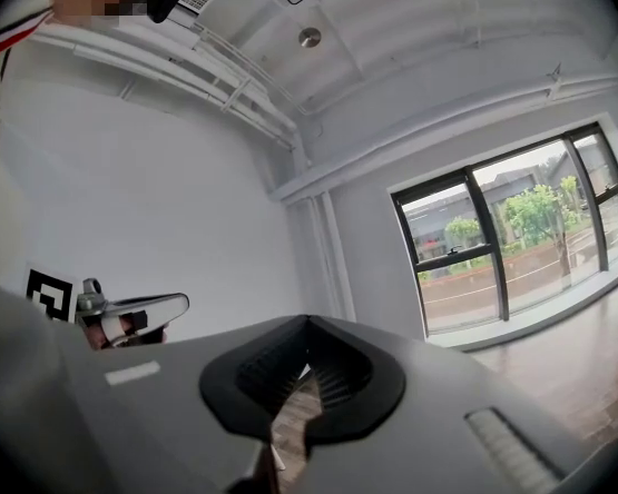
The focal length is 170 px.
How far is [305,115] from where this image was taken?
1815 millimetres

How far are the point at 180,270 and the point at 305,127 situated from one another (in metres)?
2.048

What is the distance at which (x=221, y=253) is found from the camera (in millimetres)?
1173

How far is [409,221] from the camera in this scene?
5.389 feet

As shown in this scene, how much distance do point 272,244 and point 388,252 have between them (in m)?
1.122

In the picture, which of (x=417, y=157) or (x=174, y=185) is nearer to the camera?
(x=174, y=185)

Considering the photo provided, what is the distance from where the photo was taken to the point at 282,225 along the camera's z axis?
5.945ft

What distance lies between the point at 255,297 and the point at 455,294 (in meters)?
1.978

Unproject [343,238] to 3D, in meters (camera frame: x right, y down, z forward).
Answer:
(0.360, -0.086, 1.725)

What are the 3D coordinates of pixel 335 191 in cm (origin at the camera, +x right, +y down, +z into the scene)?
(29.3, -60.1, 175.6)

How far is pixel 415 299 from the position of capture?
1.398 metres

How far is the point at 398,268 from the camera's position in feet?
4.842

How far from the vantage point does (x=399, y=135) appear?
1020mm

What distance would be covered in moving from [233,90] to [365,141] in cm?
122.9

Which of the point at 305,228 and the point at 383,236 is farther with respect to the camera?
the point at 305,228

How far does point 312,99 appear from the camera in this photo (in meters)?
1.691

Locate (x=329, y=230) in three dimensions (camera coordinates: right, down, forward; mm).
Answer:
(207, -165, 1708)

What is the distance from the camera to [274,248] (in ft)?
5.359

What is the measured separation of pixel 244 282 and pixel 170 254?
574 mm

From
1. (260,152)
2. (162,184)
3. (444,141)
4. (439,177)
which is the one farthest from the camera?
(260,152)

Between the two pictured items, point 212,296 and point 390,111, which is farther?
point 390,111

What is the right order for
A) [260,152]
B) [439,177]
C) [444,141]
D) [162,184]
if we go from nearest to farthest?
[162,184] < [444,141] < [439,177] < [260,152]

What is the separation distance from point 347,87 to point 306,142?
88.3cm
